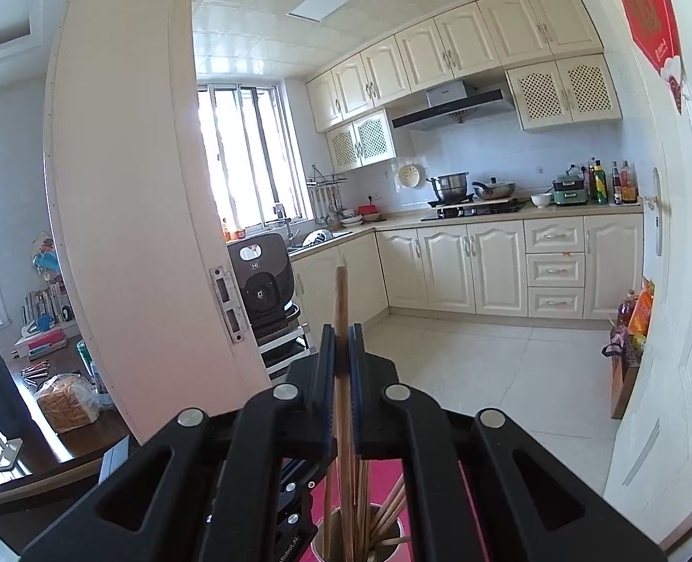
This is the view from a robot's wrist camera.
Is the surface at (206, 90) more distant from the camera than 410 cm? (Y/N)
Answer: N
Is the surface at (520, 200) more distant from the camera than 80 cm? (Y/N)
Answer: Y
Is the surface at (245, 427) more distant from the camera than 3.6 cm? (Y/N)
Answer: Y
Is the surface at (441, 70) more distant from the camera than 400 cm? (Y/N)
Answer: N
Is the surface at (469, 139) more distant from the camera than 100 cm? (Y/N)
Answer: Y
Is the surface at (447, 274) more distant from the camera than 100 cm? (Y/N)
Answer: Y
